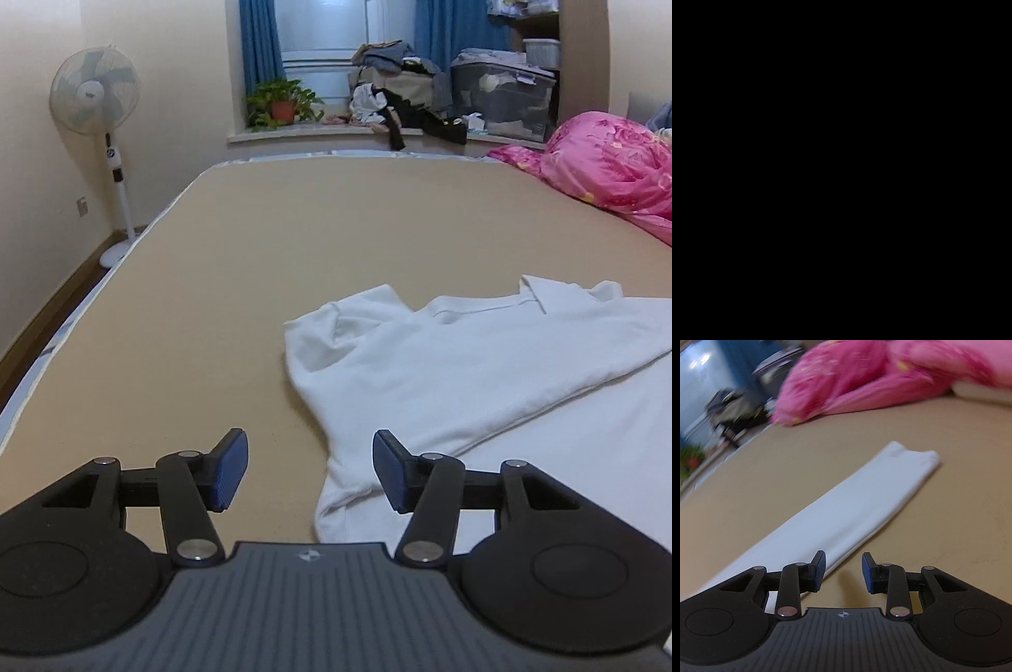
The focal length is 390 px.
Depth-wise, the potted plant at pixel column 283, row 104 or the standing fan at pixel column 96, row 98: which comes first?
the standing fan
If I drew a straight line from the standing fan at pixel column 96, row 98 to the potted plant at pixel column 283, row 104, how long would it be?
1.10 m
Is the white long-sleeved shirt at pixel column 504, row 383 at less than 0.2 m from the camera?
no
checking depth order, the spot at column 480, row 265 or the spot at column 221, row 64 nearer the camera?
the spot at column 480, row 265
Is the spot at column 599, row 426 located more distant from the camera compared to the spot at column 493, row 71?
no
